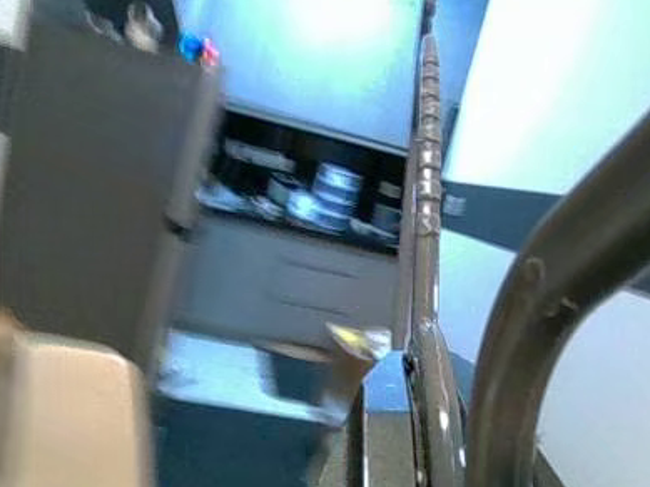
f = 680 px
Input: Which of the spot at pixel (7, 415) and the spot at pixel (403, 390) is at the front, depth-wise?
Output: the spot at pixel (403, 390)
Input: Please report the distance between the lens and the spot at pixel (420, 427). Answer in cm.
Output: roughly 7.9 cm
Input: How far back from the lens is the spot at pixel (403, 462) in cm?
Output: roughly 7.4 cm
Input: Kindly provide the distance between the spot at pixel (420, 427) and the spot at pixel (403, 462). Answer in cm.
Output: roughly 0.7 cm
